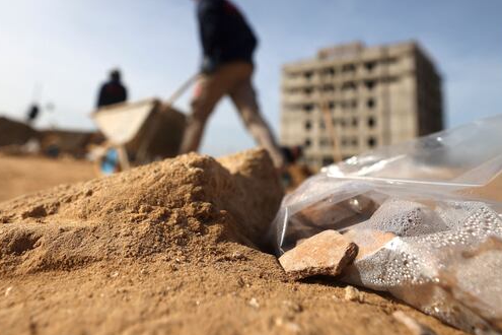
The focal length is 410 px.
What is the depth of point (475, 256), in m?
1.373
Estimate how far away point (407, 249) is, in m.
1.433
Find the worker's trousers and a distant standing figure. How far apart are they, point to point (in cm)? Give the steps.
Worker's trousers: at (241, 99), depth ≈ 359.1 cm
Distant standing figure: at (225, 67), depth ≈ 352.7 cm
Offset across the image ≈ 31.1 cm
Depth offset = 359.1 − 352.7 = 6.4 cm
Distance = √(offset across the image² + depth offset²) = √(31.1² + 6.4²) = 31.8 cm
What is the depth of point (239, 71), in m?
3.568
